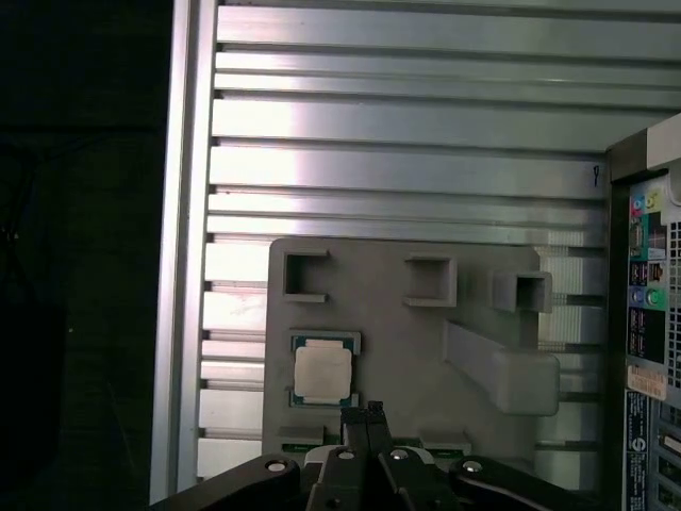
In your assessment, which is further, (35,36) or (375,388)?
(35,36)

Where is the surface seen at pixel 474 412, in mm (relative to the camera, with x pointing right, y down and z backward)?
(108, 122, -336)

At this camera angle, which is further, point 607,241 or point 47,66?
point 47,66

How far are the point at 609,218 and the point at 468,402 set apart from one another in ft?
0.599

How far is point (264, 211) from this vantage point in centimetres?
34.8

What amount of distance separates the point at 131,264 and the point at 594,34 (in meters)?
1.153

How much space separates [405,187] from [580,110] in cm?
15.9

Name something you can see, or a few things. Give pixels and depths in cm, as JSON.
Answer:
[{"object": "grey fixture", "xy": [426, 342], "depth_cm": 33.8}, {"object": "cpu", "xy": [322, 371], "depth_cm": 32.2}]

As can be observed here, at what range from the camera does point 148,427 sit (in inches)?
45.31

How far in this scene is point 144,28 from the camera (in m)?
1.177

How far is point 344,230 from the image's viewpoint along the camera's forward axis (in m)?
0.347

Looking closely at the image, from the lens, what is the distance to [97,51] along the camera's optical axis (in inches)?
46.31

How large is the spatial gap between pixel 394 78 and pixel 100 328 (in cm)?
113.1

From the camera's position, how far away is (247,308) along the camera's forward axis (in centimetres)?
34.6

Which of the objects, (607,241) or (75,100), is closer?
(607,241)

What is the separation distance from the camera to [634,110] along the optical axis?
346mm

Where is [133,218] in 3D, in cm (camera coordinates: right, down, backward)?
(-57.0, -11.4, -116.8)

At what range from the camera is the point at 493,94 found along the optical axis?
1.142 ft
